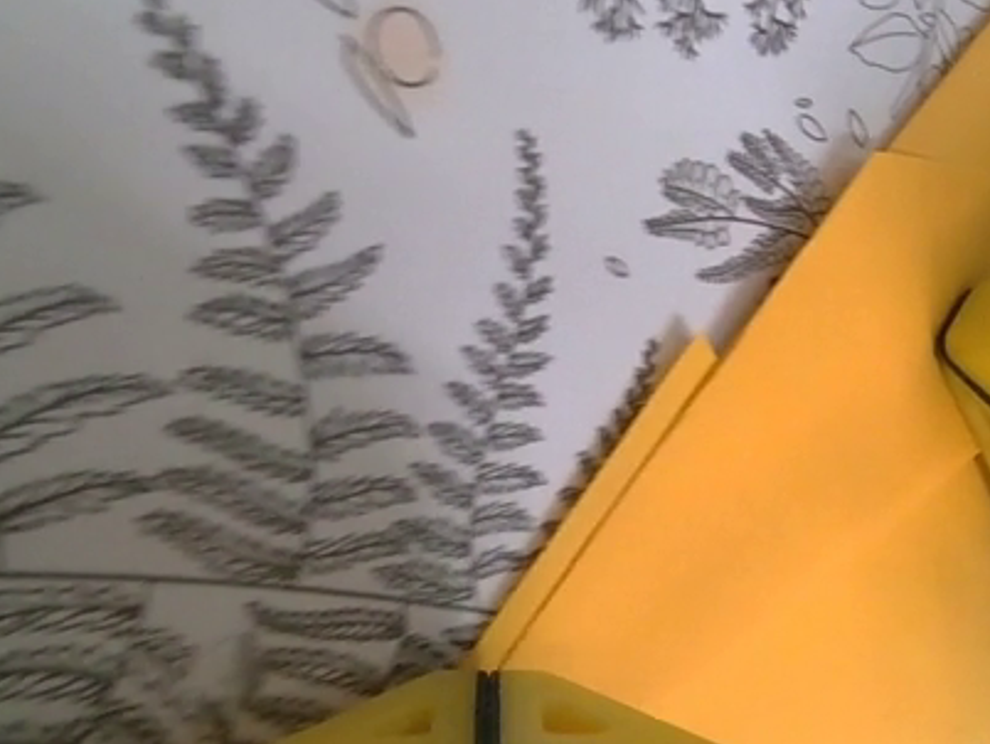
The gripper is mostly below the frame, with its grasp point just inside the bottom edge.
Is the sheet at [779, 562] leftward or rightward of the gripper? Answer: Right
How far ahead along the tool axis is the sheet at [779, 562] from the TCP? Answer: 0.031 meters
